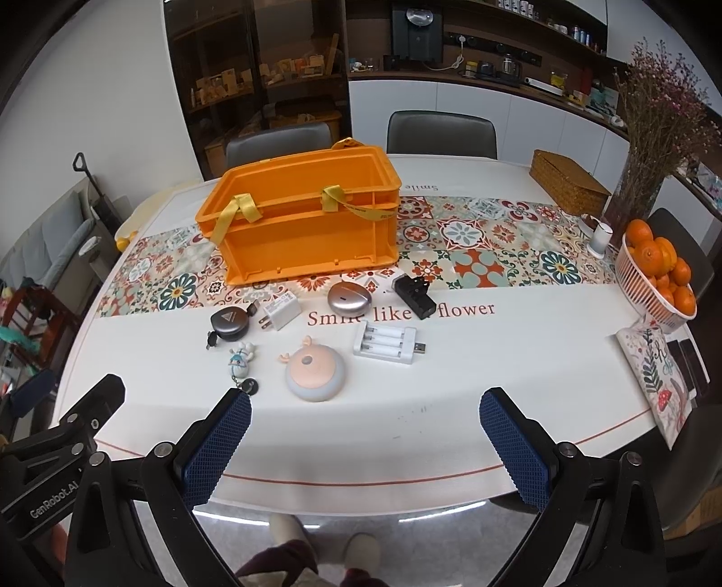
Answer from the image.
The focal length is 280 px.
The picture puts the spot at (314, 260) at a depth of 432 millimetres.
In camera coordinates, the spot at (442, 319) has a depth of 382 millimetres.
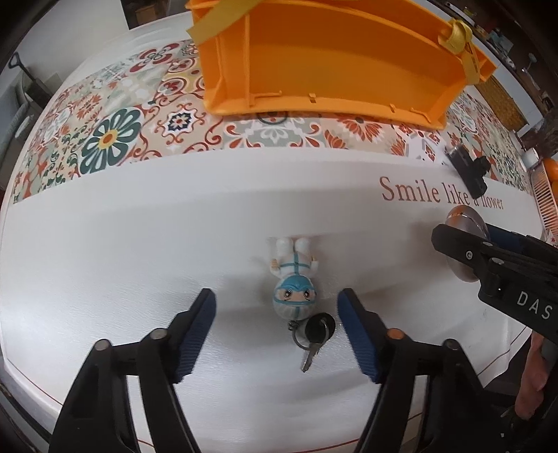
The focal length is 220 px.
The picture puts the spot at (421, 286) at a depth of 150 millimetres.
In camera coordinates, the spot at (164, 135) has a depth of 168 millimetres.
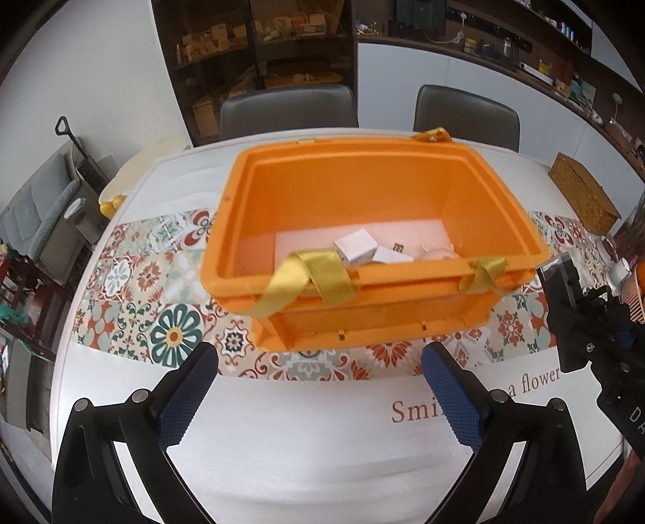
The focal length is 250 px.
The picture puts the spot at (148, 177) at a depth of 540 millimetres.
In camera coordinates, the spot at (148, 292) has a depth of 327 millimetres.
